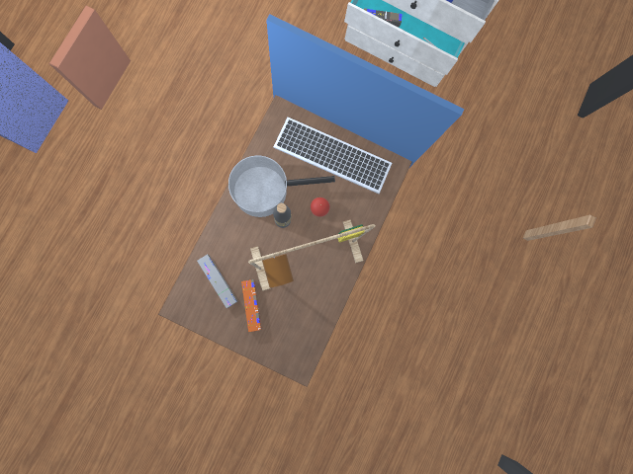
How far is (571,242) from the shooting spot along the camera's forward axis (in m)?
2.31

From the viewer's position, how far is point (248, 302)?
1427 mm

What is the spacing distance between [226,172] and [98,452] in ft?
5.11

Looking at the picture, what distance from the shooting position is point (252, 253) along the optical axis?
1.48 meters

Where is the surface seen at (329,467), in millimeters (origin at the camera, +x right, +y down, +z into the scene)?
(68, 1177, 2084)

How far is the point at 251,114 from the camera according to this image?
7.520 ft

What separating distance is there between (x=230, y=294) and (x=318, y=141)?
0.65 m

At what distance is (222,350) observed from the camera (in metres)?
2.12

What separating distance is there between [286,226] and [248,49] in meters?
1.36

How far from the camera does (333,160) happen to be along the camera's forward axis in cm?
153.5

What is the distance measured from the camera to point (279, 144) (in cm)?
152.9

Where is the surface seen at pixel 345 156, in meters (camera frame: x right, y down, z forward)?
(0.110, -0.304, 1.539)

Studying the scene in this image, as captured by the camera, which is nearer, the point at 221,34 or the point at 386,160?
the point at 386,160

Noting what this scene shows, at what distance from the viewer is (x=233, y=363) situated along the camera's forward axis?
6.949ft

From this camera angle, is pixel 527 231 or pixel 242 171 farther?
pixel 527 231

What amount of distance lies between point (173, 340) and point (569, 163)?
242.2 cm

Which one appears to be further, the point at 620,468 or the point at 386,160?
the point at 620,468
